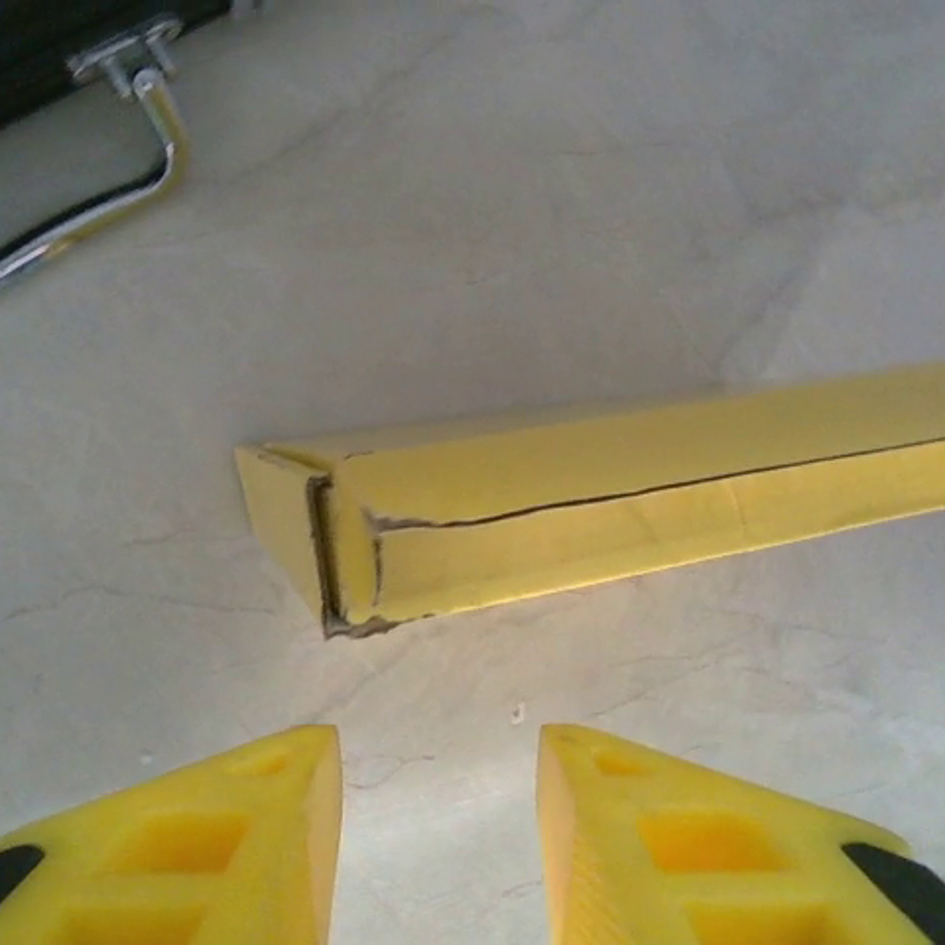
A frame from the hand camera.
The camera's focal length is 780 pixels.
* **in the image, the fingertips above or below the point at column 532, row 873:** Above.
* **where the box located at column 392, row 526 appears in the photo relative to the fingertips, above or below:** Above.
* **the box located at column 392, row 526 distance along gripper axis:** 0.04 m.
